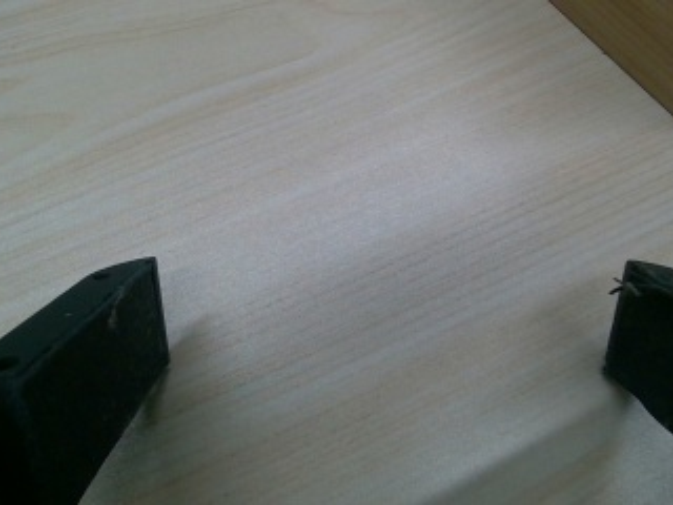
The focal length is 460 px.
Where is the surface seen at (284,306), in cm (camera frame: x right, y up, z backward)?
(-1.1, -1.2, -10.1)

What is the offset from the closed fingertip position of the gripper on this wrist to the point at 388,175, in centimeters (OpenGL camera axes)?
(0.1, 2.7, -0.3)

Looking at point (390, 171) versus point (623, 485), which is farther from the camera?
point (390, 171)

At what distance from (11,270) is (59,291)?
0.55 inches

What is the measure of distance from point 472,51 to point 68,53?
123 mm

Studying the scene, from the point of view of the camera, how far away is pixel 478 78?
0.428ft

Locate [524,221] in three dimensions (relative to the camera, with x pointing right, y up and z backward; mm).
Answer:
(45, 7, -109)

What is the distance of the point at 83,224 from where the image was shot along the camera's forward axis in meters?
0.11

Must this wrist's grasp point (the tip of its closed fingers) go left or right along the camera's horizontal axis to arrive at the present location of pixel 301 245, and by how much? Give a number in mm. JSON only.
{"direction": "left", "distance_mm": 20}

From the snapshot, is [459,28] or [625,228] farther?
[459,28]

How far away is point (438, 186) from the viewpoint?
0.375 ft

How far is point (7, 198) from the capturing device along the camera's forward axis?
0.383 feet

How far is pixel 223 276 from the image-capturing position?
0.10 meters

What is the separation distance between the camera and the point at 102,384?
0.07 metres

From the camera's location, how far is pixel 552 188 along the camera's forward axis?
11.3 centimetres

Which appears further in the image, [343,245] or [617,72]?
[617,72]

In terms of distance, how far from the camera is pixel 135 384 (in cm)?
7.6

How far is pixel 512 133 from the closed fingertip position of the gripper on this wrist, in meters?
0.05

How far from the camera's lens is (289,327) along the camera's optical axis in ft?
0.33

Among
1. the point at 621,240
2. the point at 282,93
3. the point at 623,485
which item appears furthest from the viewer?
the point at 282,93

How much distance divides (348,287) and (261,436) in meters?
0.04

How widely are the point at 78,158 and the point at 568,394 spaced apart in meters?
0.13

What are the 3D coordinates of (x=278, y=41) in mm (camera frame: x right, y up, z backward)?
(-18, 65, -140)

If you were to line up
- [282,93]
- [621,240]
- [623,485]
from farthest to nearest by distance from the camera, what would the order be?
1. [282,93]
2. [621,240]
3. [623,485]

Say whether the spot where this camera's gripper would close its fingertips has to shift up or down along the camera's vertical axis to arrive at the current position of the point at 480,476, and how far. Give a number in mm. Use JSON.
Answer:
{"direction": "down", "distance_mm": 35}

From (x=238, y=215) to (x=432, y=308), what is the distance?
5.1 centimetres

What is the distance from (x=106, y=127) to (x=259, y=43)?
2.02 inches
